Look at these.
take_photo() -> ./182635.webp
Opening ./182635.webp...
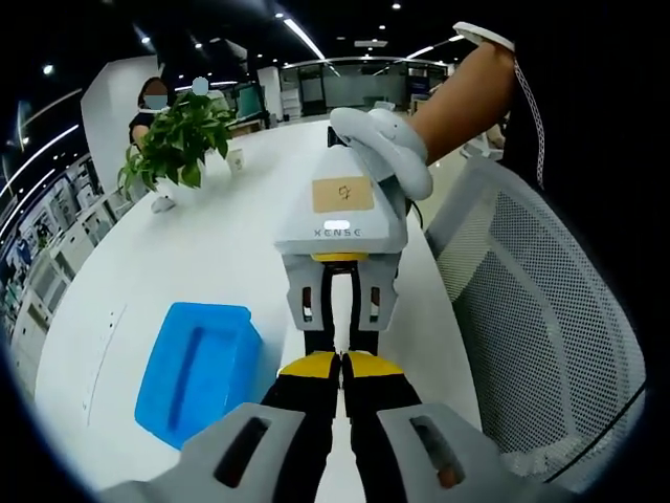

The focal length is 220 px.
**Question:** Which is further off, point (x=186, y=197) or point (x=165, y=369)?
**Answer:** Between point (x=165, y=369) and point (x=186, y=197), the one that lies farther from the camera is point (x=186, y=197).

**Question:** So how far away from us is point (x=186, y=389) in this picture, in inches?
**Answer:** The camera is separated from point (x=186, y=389) by 6.9 in.

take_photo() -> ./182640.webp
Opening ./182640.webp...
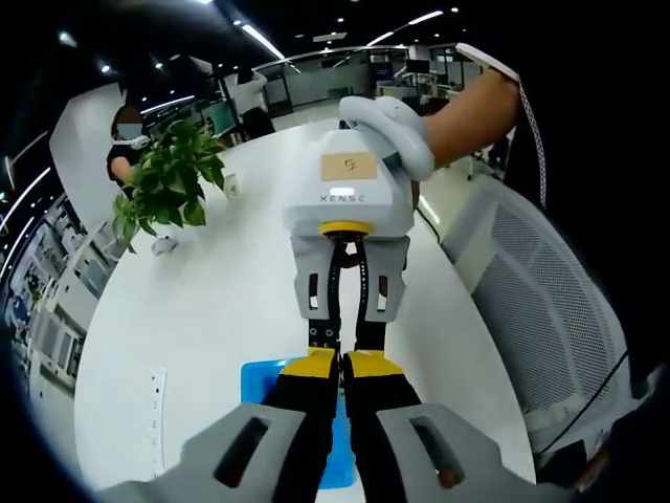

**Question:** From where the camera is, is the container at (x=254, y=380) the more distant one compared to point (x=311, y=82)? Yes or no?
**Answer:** no

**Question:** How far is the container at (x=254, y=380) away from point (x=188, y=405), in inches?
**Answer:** The Euclidean distance from the container at (x=254, y=380) to point (x=188, y=405) measures 6.3 in.

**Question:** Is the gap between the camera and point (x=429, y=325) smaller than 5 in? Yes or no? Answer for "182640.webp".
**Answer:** no

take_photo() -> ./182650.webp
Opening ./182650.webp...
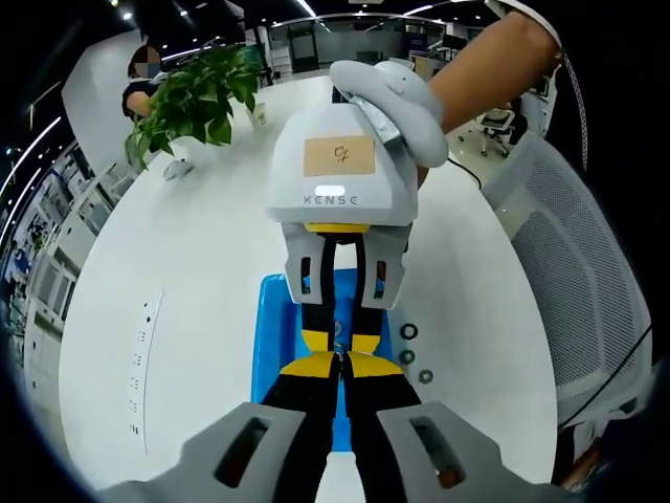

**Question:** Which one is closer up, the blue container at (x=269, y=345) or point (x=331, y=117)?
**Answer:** For the blue container at (x=269, y=345) versus point (x=331, y=117), closer to the camera is point (x=331, y=117).

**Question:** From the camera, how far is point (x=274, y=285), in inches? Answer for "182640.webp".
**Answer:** Point (x=274, y=285) is at a depth of 15.6 in.

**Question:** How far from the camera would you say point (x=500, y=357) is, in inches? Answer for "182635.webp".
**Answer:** Point (x=500, y=357) is at a depth of 7.6 in.

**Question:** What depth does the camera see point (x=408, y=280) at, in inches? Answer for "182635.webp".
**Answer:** Point (x=408, y=280) is at a depth of 11.2 in.

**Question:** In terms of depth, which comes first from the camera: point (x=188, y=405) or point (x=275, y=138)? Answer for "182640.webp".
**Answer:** For point (x=188, y=405) versus point (x=275, y=138), closer to the camera is point (x=188, y=405).

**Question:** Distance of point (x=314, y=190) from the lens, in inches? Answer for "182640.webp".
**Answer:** Point (x=314, y=190) is at a depth of 3.7 in.

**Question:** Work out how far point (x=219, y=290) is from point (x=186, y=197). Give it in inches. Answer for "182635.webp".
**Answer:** A string stretched from point (x=219, y=290) to point (x=186, y=197) would measure 20.3 in.

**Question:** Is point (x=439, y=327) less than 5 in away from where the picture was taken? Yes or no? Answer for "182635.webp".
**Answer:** no

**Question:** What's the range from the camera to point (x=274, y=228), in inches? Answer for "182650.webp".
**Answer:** Point (x=274, y=228) has a depth from the camera of 13.0 in.

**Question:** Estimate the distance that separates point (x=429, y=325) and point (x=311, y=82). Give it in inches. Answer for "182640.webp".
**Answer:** Taking depth into account, point (x=429, y=325) and point (x=311, y=82) are 249.1 in apart.

